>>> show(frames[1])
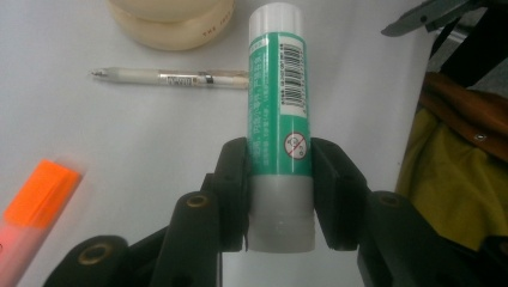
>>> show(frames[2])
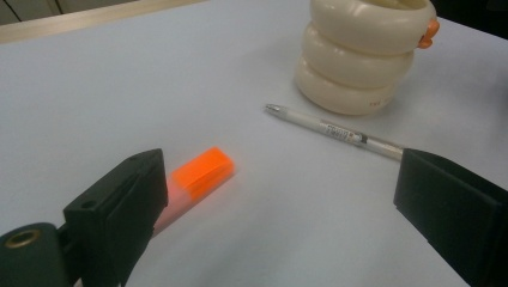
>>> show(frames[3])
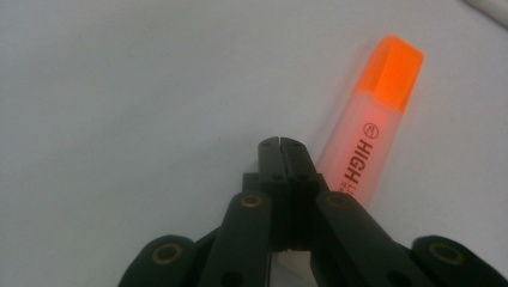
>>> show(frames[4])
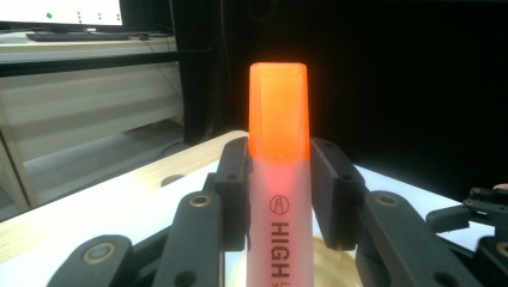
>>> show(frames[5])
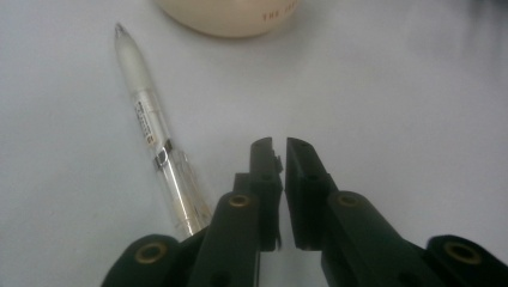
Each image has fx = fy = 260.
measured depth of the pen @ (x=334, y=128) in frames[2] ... 0.228 metres
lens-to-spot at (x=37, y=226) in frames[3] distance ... 0.094 metres
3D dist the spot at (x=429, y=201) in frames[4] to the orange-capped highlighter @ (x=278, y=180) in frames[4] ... 0.422 metres
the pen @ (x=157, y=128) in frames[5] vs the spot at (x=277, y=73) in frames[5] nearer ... the pen @ (x=157, y=128) in frames[5]
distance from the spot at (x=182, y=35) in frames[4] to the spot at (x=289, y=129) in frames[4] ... 1.330 metres
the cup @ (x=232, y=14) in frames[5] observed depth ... 0.145 metres
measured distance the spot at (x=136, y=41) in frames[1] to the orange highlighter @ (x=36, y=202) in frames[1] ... 0.142 metres
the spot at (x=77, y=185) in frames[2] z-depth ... 0.176 metres
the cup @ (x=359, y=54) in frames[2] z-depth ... 0.208 metres
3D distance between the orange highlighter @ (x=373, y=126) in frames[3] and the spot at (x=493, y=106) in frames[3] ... 0.085 metres
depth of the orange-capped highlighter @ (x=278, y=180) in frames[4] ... 0.085 metres
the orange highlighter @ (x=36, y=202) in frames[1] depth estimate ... 0.164 metres
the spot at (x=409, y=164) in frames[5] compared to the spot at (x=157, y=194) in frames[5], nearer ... the spot at (x=157, y=194) in frames[5]
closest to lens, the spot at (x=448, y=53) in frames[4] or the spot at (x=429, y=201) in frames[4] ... the spot at (x=429, y=201) in frames[4]
